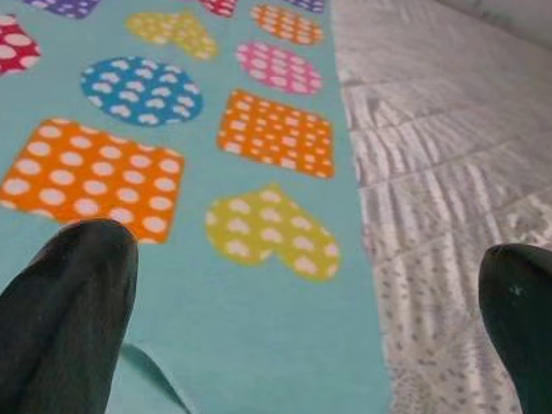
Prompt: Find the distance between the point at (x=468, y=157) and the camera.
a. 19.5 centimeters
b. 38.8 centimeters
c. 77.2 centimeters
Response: c

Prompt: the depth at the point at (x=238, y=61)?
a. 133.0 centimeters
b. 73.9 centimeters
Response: b

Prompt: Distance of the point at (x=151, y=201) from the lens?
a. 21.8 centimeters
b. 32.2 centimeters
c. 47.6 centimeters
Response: c

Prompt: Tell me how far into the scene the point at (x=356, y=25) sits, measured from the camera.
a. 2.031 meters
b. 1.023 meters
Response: b

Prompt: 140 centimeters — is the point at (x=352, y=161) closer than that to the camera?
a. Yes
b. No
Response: a

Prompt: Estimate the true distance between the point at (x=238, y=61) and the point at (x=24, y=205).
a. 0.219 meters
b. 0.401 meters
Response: b

